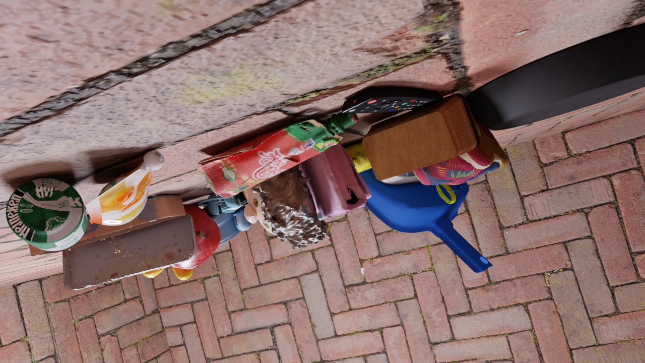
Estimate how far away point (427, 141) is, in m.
0.456
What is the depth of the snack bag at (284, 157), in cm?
43.5
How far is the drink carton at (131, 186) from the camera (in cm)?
40.4
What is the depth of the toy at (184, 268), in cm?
78.7
